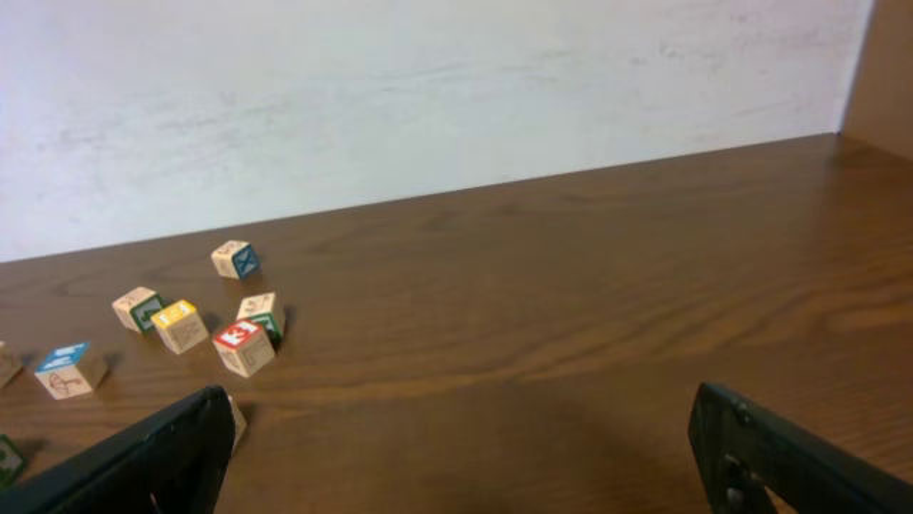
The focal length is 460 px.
Turning the photo upside down by flipping it top to bottom, on which side would the blue-faced cube at x=236, y=261 appear, right or left? -> left
Suppose the photo fades out column by column, beginning on the right. Is the blue-faced cube at x=236, y=261 gone before the middle of the picture? -> no
Suppose the ball block at x=246, y=350 gets flicked horizontally so it crosses the whole picture before leaving. Does it go right or left? -> right
